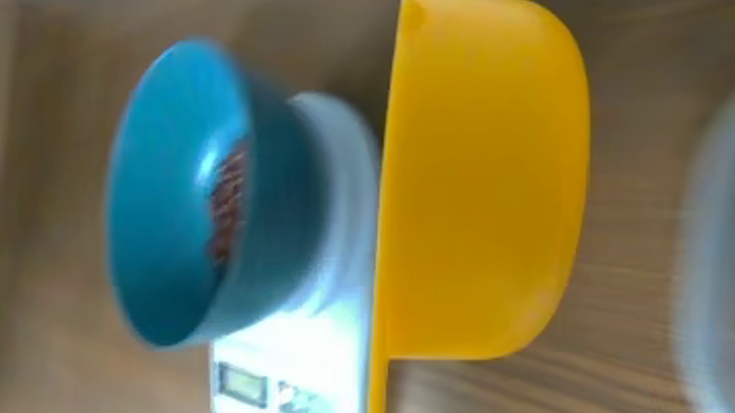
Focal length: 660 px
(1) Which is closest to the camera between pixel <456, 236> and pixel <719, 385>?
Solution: Pixel <456, 236>
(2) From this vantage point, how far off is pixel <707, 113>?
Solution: 26.0 centimeters
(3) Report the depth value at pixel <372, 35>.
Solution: 41.8 centimeters
